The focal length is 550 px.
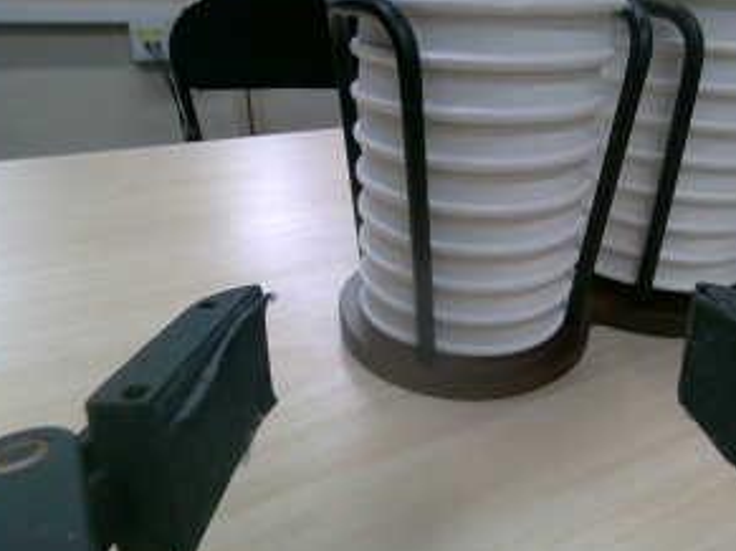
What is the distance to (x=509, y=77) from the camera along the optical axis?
0.490 ft

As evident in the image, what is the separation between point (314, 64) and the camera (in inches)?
40.09

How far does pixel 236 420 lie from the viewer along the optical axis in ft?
0.283

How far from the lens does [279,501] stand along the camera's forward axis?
16.0 cm

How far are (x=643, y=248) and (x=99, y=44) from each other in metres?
1.531

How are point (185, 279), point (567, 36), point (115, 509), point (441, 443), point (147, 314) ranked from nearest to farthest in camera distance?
point (115, 509), point (567, 36), point (441, 443), point (147, 314), point (185, 279)

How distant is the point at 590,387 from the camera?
7.77 inches

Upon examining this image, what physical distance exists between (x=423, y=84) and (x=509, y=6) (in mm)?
31

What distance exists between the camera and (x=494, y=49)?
0.146m

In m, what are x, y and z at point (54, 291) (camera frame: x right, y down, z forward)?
(-0.145, 0.008, 0.268)

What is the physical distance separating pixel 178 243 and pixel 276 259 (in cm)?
6.0

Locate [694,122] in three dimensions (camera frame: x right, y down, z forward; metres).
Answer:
(0.121, -0.057, 0.192)

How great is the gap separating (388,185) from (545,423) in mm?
97

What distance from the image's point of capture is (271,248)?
12.08 inches

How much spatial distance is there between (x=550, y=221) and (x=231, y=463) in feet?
0.428

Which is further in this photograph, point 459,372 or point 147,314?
point 147,314

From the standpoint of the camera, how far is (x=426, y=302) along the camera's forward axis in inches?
7.26

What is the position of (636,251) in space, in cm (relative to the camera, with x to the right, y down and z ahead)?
(11.3, -1.0, 22.1)

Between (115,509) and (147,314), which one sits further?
(147,314)

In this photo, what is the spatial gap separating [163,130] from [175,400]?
1.628 m

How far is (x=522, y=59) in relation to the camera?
146 mm

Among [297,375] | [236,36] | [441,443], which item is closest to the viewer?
[441,443]
